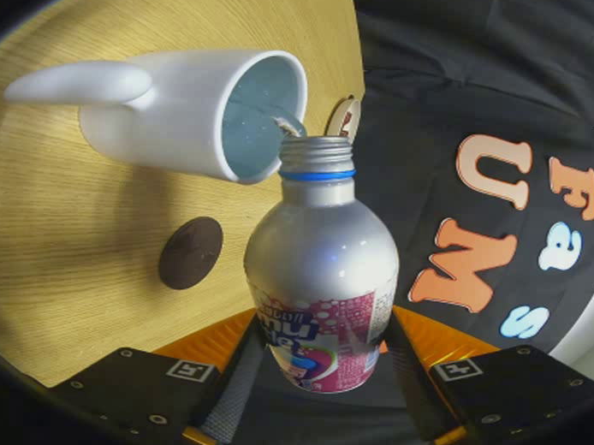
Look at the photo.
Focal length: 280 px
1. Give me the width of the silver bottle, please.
6.3 cm
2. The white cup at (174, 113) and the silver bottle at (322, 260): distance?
8.2 cm
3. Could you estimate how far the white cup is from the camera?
8.5 cm
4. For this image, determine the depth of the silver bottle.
9.5 cm
